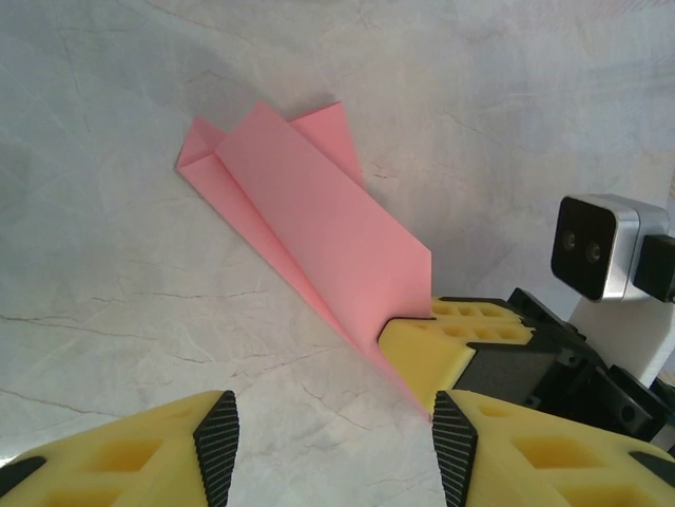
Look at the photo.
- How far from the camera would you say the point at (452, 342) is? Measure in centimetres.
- Maybe 16.8 centimetres.
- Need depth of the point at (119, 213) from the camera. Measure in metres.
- The point at (119, 213) sits about 0.125 metres away.
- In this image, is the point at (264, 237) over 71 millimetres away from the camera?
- yep
